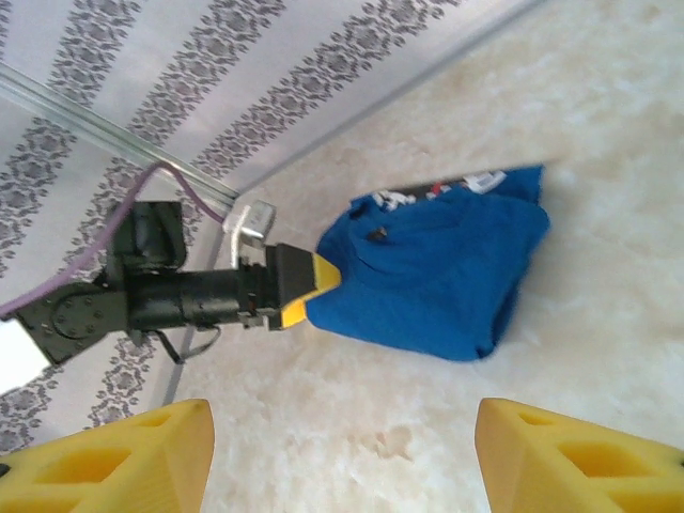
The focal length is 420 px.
Q1. whats the distance gripper tips -> the cloth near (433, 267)
(in centimeters)
A1. 26.7 cm

